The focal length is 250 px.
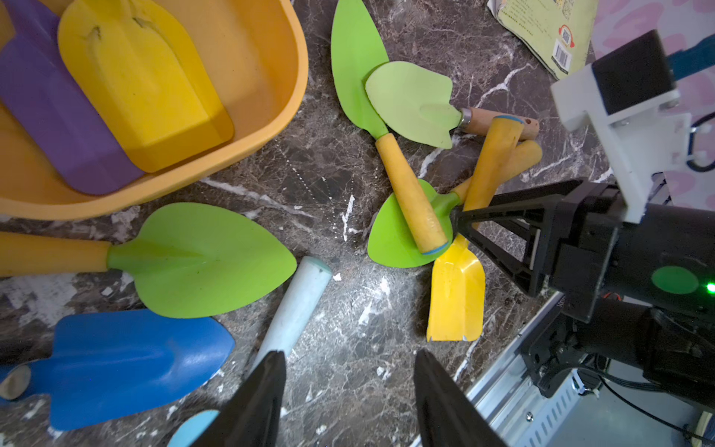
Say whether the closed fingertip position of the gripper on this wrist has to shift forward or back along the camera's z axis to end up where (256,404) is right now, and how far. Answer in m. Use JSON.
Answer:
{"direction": "back", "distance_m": 0.031}

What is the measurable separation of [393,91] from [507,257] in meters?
0.163

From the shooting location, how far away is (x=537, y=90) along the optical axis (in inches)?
12.30

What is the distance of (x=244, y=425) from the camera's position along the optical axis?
0.192ft

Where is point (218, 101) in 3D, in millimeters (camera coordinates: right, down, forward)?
(-91, -78, 173)

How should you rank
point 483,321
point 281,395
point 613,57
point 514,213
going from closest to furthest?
point 281,395, point 613,57, point 514,213, point 483,321

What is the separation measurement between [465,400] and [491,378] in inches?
10.32

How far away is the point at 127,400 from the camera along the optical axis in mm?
154

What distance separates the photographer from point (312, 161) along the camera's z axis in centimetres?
20.6

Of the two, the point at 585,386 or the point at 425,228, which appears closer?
the point at 425,228

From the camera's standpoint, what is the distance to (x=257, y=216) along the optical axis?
0.623 feet

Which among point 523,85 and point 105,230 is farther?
point 523,85

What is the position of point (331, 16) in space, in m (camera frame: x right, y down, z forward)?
(-0.016, -0.165, 0.214)

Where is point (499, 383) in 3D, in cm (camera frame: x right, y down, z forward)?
(16.6, 16.7, 27.7)

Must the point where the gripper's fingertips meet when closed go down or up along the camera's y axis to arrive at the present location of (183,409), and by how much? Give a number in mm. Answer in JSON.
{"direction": "down", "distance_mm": 69}

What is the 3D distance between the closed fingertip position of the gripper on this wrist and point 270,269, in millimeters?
104

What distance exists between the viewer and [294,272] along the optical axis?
19.8cm

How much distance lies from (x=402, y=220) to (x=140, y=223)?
19.3 cm

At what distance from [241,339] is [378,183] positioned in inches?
6.33

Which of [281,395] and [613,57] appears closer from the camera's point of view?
[281,395]

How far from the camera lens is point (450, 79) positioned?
9.92 inches

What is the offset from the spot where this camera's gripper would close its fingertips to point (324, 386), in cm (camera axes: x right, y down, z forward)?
(-2.1, 7.6, 11.0)

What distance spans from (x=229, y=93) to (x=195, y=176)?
0.292ft

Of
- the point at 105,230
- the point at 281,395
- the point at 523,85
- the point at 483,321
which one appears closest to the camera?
the point at 281,395

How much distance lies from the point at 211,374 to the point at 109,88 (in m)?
0.176

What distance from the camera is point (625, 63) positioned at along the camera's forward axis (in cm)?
13.1

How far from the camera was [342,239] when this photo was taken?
0.701 ft
